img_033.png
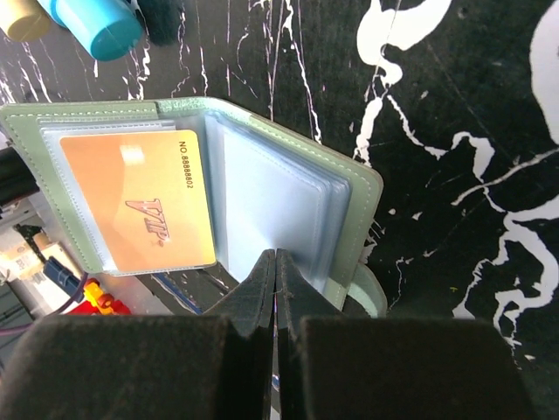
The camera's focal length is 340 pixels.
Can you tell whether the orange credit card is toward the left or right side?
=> left
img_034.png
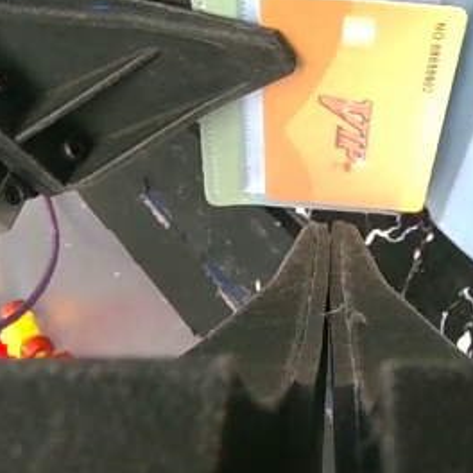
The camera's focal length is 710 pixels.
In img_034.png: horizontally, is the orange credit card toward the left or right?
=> right
